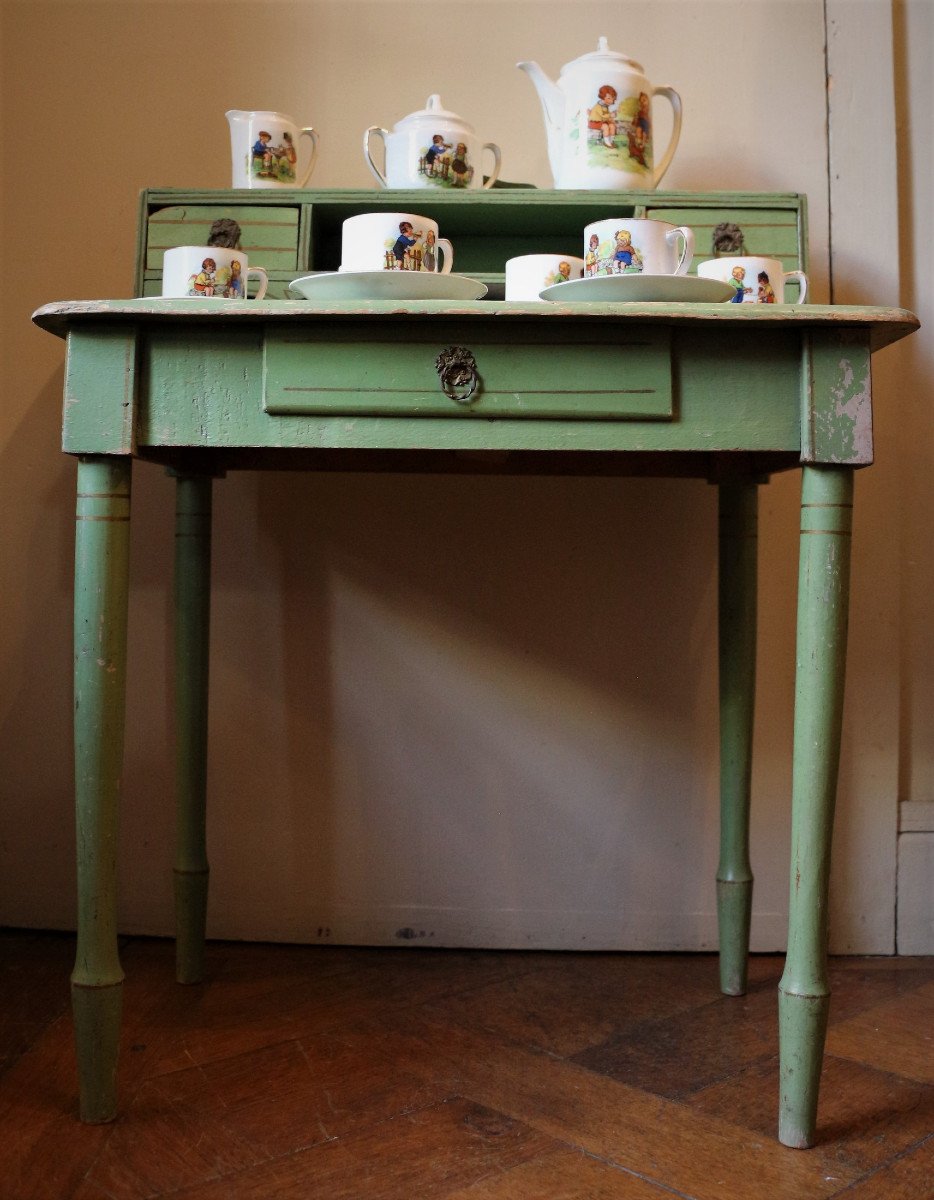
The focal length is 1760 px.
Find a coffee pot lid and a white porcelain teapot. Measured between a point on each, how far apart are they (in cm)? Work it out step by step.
Coffee pot lid: at (603, 58), depth: about 120.3 cm
White porcelain teapot: at (603, 121), depth: about 120.9 cm
Difference across the image: about 4.2 cm
Depth difference = 120.9 - 120.3 = 0.6 cm
Distance = sqrt(difference across the image^2 + depth difference^2) = sqrt(4.2^2 + 0.6^2) = 4.2 cm
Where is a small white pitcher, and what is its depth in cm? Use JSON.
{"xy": [268, 150], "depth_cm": 125.6}
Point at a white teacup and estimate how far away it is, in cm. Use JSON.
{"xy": [394, 244], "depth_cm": 107.4}
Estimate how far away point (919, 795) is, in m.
1.386
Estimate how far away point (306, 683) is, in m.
1.384
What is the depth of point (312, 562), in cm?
138.1
